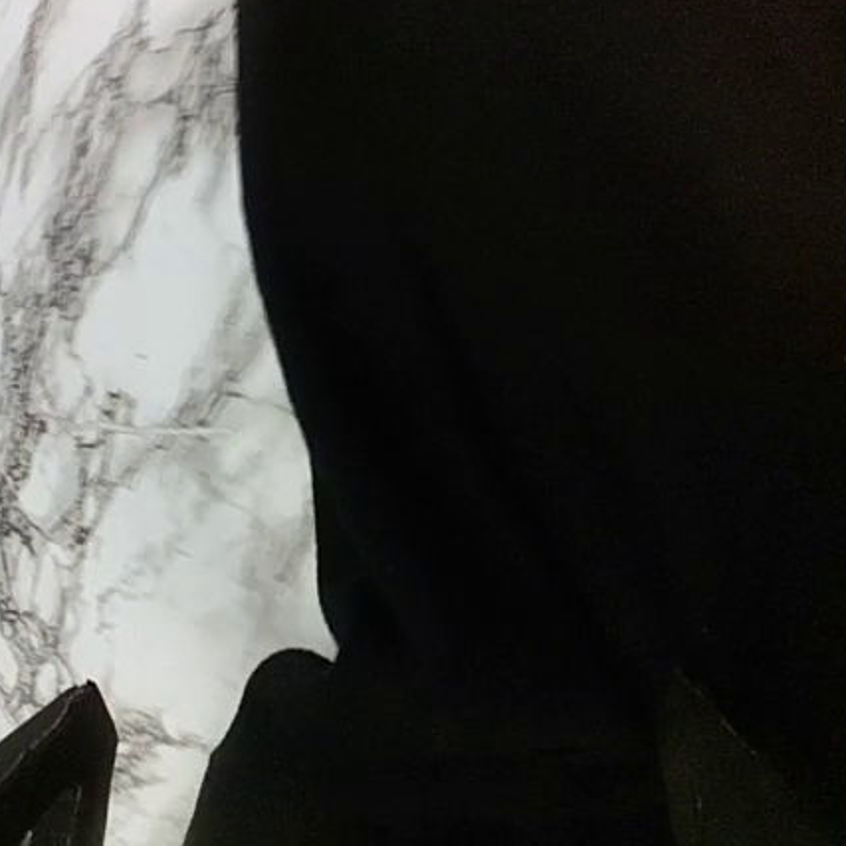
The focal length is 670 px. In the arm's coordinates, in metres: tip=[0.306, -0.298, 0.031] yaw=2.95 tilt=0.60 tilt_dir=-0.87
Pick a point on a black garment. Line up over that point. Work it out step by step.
Black garment: pixel (621, 181)
Going straight down, the gripper lands at: (445, 671)
Gap right in the picture ≈ 0.030 m
Gap up in the picture ≈ 0.081 m
Picture right, in the arm's axes = (cos(yaw), sin(yaw)) = (cos(2.95), sin(2.95)) = (-0.982, 0.190)
Picture up, in the arm's axes = (-sin(yaw), cos(yaw)) = (-0.190, -0.982)
Move = gap right * picture right + gap up * picture up = 0.030 * (-0.982, 0.190) + 0.081 * (-0.190, -0.982) = (-0.045, -0.074) m
Goal = tip + move = (0.306, -0.298) + (-0.045, -0.074) = (0.261, -0.372) m
Distance to move = sqrt((-0.045)^2 + (-0.074)^2) = 0.087 m
Lined up before moving (within 0.02 m)? 0.087 >= 0.02, so no
